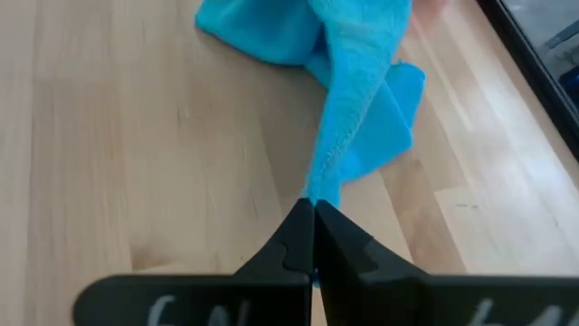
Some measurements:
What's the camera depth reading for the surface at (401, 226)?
Roughly 0.233 m.
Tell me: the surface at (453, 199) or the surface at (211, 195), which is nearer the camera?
The surface at (211, 195).
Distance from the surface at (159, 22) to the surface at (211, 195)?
Roughly 0.149 m.
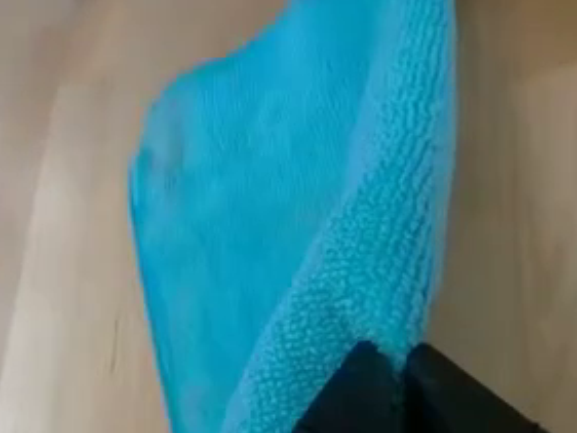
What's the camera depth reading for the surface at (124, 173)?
Roughly 0.309 m.
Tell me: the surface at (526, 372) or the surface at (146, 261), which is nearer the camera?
The surface at (526, 372).
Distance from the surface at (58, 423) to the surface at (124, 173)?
Roughly 0.113 m.
